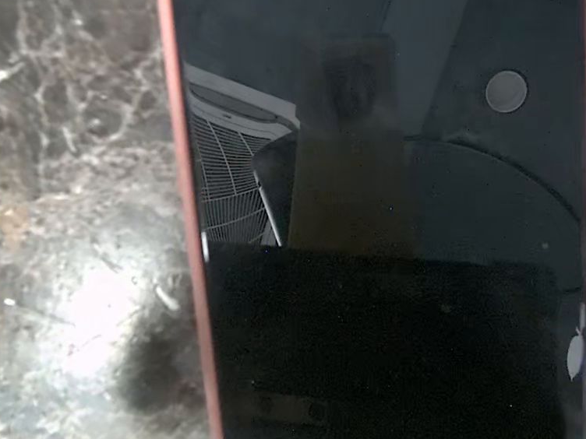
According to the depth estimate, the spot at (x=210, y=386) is 10.8 centimetres from the camera.
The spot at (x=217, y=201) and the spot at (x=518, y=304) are 5.8 centimetres apart.
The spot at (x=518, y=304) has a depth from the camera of 9.8 centimetres.
